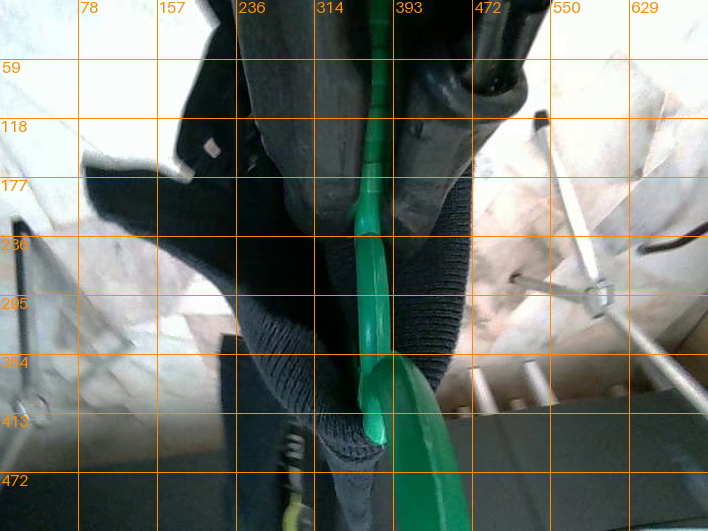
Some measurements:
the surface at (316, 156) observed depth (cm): 6.3
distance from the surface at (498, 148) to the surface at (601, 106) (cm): 20.9
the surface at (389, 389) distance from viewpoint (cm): 6.7
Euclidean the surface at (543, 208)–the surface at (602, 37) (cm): 35.1
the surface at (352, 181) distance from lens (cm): 7.0
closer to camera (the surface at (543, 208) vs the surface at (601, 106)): surface at (601, 106)
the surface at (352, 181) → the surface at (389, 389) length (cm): 3.3
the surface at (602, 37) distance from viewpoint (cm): 76.7
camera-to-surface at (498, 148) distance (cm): 88.2
